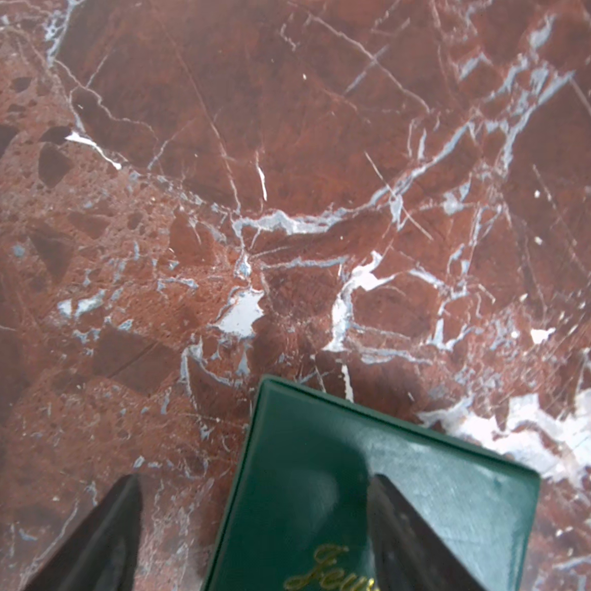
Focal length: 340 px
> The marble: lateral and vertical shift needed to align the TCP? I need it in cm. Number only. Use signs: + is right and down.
[-6.4, -5.6]
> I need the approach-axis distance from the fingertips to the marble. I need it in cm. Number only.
8.3
